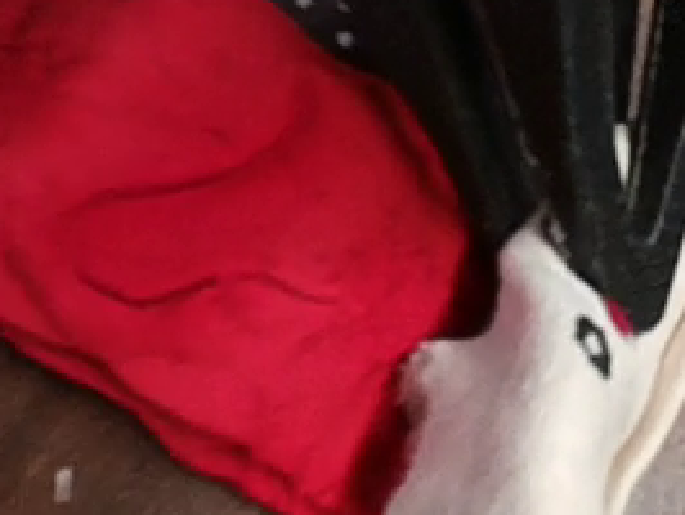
Tell me the distance from the camera to the spot at pixel column 668, row 274.
a. 13 cm b. 20 cm c. 49 cm d. 32 cm
Answer:
a
Could you check if the spot at pixel column 539, row 181 is closer to the camera than 20 cm?
a. Yes b. No
Answer:
a
Tell me if the spot at pixel column 516, row 467 is farther away than the spot at pixel column 552, row 222.
a. Yes b. No
Answer:
b
Quick one: depth of the spot at pixel column 328, row 441?
a. 13 cm b. 20 cm
Answer:
a
How far does the spot at pixel column 11, row 194 lie from the point of view of this shot?
a. 4 cm b. 7 cm c. 13 cm d. 25 cm
Answer:
c
How far away from the viewer does the spot at pixel column 148, row 263 sit?
a. 55 cm b. 27 cm c. 114 cm d. 13 cm
Answer:
d
